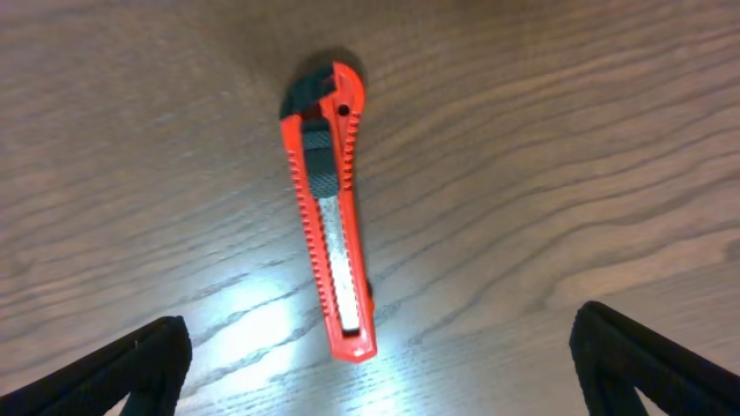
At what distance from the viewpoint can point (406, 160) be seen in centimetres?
17.8

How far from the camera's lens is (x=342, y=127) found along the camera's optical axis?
16.5 centimetres

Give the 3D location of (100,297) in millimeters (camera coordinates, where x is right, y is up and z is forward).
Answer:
(-134, -46, 187)

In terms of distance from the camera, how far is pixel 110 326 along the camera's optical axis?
7.56 inches

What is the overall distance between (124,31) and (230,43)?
43mm

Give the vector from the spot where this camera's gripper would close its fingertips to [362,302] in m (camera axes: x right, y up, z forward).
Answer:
(-0.002, -0.013, 0.092)

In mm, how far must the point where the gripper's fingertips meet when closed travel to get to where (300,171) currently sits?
93

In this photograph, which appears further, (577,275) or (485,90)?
(577,275)

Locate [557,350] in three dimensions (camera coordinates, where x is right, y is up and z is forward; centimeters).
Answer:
(11.0, -8.3, 21.5)

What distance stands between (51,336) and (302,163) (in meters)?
0.162

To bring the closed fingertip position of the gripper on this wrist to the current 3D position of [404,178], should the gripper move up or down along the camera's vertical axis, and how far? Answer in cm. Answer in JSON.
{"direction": "up", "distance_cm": 4.8}

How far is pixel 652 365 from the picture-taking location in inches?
2.66

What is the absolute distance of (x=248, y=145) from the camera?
171 millimetres

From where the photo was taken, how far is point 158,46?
0.516ft

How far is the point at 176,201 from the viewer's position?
0.176 meters

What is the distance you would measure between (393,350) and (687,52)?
205 millimetres

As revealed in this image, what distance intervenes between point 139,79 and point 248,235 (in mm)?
83

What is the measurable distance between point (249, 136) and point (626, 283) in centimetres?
21.3

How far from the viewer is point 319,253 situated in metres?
0.178

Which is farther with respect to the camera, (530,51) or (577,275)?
(577,275)

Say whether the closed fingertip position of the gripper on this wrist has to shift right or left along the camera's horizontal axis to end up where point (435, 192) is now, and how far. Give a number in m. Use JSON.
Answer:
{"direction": "right", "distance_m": 0.034}

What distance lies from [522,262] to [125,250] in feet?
0.656

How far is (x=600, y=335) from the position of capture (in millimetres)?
81

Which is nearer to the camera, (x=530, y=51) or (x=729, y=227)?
(x=530, y=51)

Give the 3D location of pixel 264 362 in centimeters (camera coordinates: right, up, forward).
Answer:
(-5.6, -8.5, 20.4)
